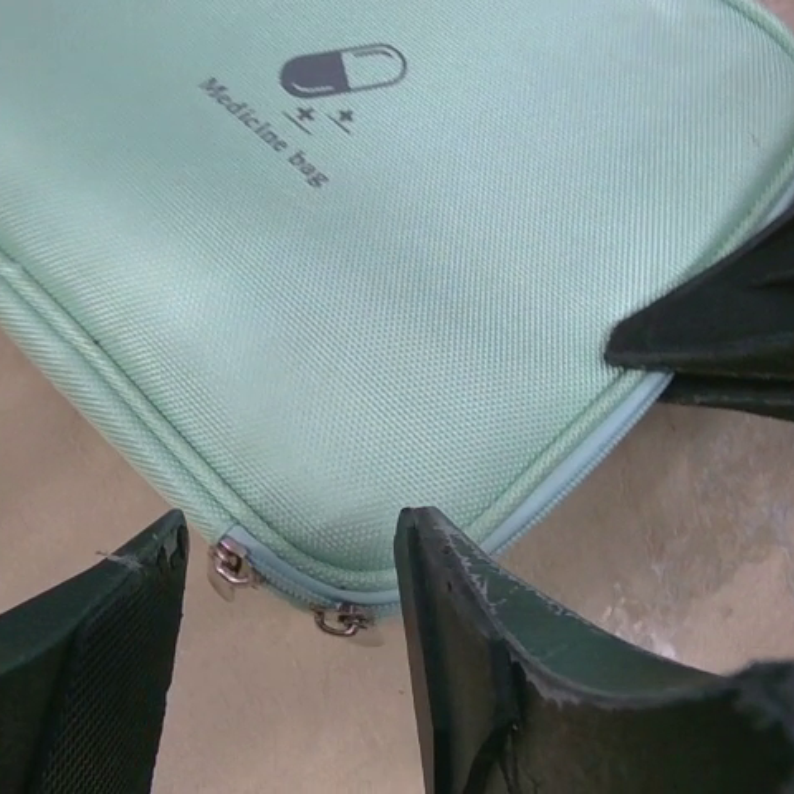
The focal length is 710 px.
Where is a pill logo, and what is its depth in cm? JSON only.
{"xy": [364, 66], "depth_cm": 21.7}
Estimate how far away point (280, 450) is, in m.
0.18
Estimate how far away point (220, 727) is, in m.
0.24
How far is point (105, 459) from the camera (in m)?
0.27
